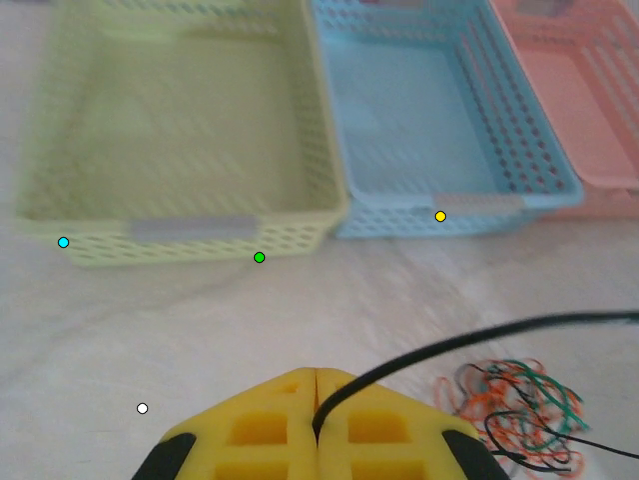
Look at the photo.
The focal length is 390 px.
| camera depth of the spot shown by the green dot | 13.1 in |
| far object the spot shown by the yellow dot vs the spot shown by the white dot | the spot shown by the yellow dot |
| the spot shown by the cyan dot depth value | 10.1 in |
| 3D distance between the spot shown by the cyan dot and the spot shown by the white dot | 4.9 in |
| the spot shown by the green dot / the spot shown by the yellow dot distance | 6.1 in |
